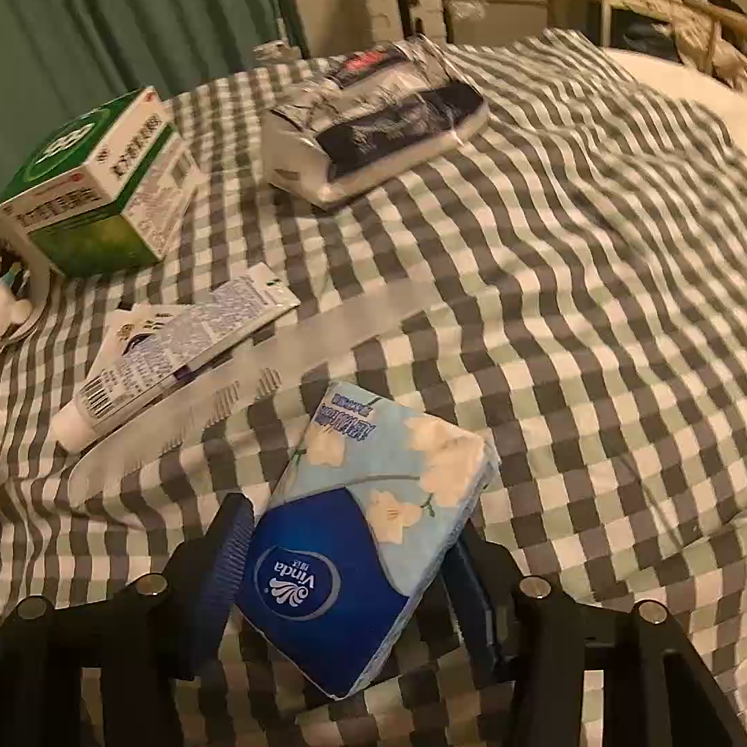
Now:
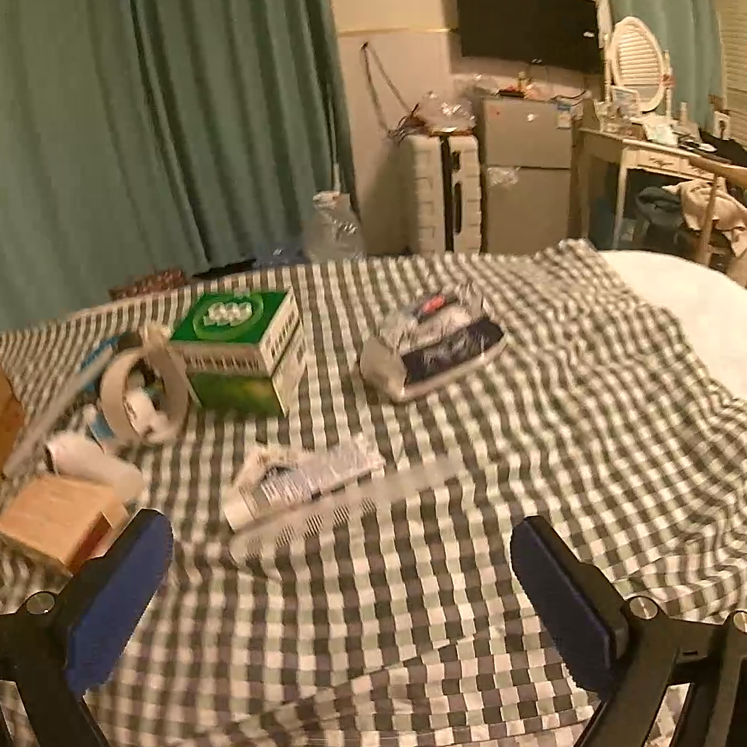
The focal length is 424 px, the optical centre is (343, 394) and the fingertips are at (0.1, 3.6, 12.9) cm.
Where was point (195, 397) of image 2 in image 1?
[54, 266]
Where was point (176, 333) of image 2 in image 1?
[10, 191]
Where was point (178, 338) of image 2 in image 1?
[9, 195]
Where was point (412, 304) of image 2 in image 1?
[332, 67]
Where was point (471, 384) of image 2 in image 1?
[439, 169]
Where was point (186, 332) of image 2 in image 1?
[18, 184]
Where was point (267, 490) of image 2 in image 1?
[106, 380]
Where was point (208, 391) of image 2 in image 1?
[62, 253]
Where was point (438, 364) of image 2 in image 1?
[381, 144]
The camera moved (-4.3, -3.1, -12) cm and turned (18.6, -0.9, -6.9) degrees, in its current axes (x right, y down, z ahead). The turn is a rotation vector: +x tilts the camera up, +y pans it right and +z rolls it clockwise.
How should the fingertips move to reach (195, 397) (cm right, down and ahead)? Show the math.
In image 1: (54, 266)
Lens distortion: too large to triangulate
Estimated depth ≈ 35.0 cm
Right of the camera ≈ -12.7 cm
Down from the camera ≈ 0.2 cm
Offset = (right, down, depth) − fingertips = (-12.7, 0.2, 35.0) − (0.1, 3.6, 12.9) = (-12.8, -3.4, 22.1) cm
Between the fingers? no
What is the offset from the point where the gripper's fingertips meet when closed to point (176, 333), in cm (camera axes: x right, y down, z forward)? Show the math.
In image 1: (10, 191)
Lens distortion: too large to triangulate
Estimated depth ≈ 31.7 cm
Right of the camera ≈ -13.3 cm
Down from the camera ≈ -4.9 cm
Offset = (right, down, depth) − fingertips = (-13.3, -4.9, 31.7) − (0.1, 3.6, 12.9) = (-13.4, -8.5, 18.8) cm
Between the fingers? no
